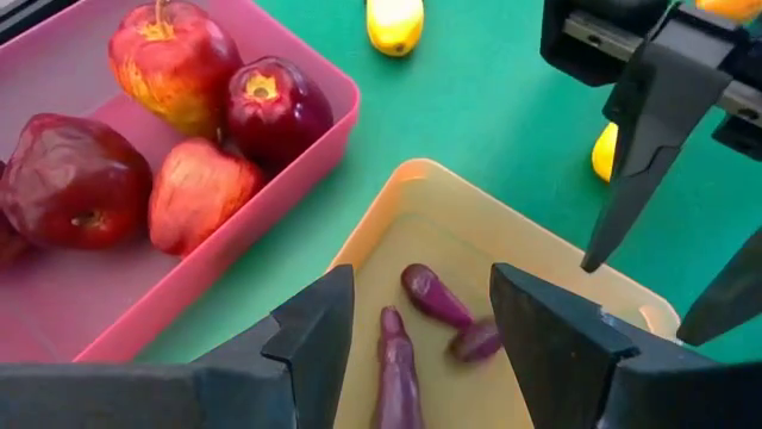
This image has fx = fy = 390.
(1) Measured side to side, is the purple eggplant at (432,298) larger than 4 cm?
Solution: Nope.
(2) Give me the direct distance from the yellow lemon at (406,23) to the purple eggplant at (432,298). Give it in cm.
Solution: 21.7
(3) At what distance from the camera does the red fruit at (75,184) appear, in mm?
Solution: 212
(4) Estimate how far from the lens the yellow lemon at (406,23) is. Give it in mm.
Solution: 310
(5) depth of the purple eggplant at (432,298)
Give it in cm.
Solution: 26.1
